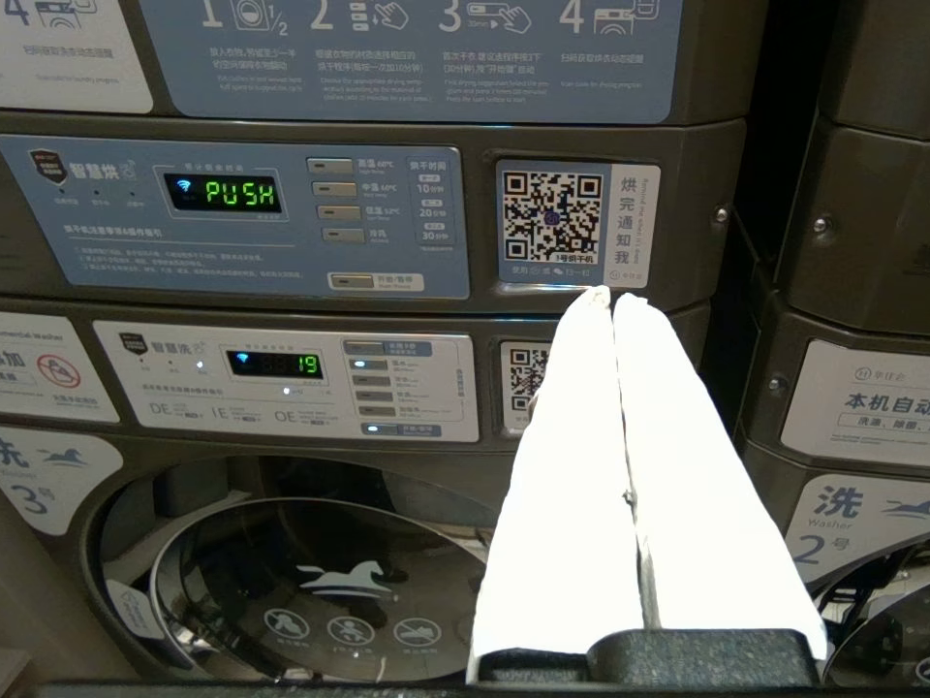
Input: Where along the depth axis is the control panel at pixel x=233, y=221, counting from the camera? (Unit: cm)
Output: Approx. 40.1cm.
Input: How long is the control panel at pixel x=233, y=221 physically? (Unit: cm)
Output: Approx. 28.0cm.
